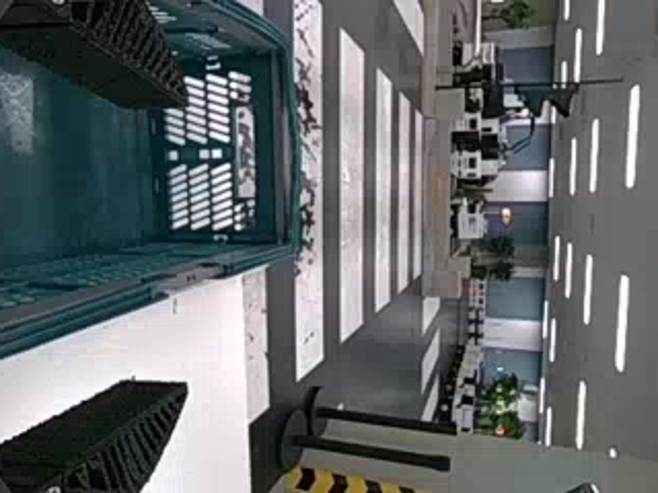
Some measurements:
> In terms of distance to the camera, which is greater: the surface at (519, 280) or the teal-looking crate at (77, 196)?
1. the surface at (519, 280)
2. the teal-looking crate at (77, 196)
1.
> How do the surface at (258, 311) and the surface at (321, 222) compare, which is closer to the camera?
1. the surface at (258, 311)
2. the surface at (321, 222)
1.
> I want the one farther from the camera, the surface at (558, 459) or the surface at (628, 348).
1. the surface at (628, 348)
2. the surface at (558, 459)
1.
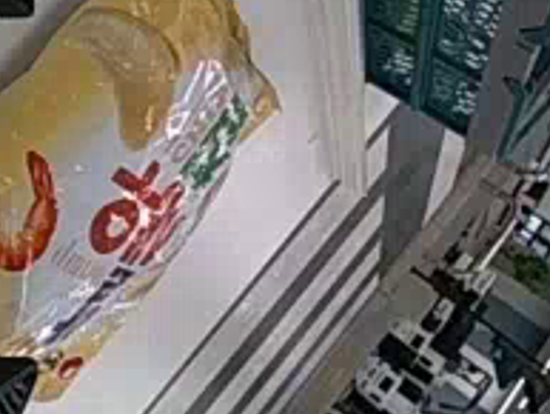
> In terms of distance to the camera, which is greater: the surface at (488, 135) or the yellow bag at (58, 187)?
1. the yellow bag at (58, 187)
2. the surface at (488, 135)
2.
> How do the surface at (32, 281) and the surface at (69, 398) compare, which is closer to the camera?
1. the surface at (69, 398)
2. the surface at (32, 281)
2.
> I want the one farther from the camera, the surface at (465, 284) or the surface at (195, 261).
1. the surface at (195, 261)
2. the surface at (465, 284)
2.
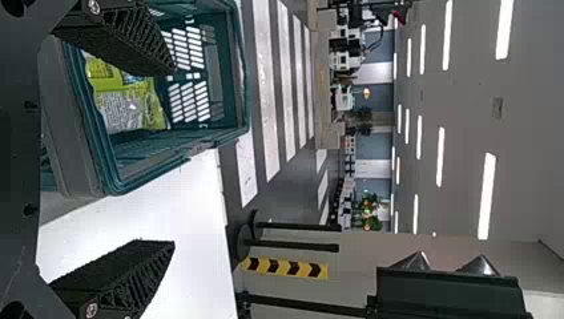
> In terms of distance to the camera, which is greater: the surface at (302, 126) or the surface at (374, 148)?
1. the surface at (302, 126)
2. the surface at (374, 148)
2.
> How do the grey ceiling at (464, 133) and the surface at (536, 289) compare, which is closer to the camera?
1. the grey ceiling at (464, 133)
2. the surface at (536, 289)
2.
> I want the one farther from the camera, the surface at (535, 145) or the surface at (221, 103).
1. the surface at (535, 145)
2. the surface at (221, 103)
1.
